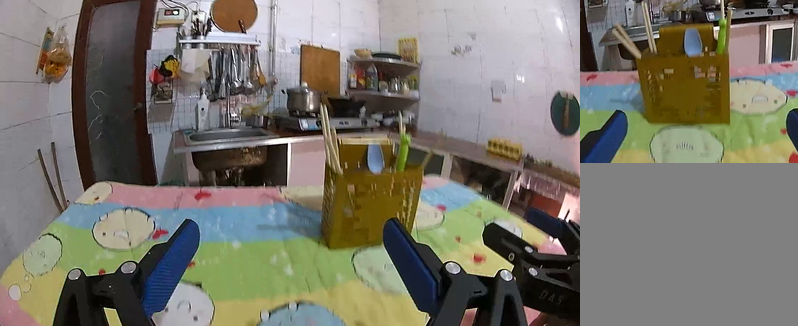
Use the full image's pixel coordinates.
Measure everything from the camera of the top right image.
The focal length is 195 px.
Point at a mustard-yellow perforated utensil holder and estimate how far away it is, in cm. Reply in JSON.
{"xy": [684, 89], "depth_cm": 31.3}
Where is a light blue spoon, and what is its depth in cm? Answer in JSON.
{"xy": [692, 42], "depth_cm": 36.2}
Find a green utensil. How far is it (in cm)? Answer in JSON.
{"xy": [722, 36], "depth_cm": 34.4}
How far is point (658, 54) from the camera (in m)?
0.376
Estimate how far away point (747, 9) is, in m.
1.437
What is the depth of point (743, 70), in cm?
51.8
